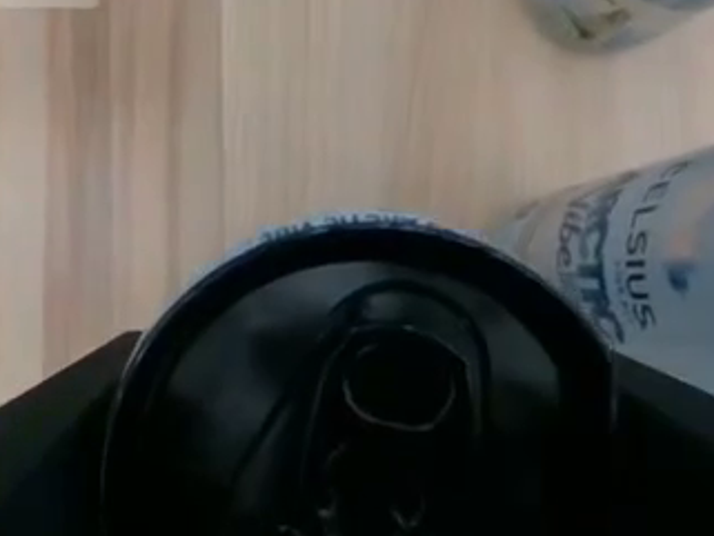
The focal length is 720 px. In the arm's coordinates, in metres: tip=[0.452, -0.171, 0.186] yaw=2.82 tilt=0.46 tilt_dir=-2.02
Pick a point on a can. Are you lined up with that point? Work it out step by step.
Can: pixel (357, 419)
Where the gripper would land: (356, 357)
Gap right in the picture ≈ -0.005 m
Gap up in the picture ≈ -0.005 m
Picture right, in the arm's axes = (cos(yaw), sin(yaw)) = (cos(2.82), sin(2.82)) = (-0.949, 0.316)
Picture up, in the arm's axes = (-sin(yaw), cos(yaw)) = (-0.316, -0.949)
Move = gap right × picture right + gap up × picture up = -0.005 × (-0.949, 0.316) + (-0.005) × (-0.316, -0.949) = (0.006, 0.003) m
Goal = tip + move = (0.452, -0.171) + (0.006, 0.003) = (0.458, -0.168) m
Distance to move = √(0.006² + 0.003²) = 0.007 m
Lined up (within 0.02 m)? 0.007 < 0.02, so yes
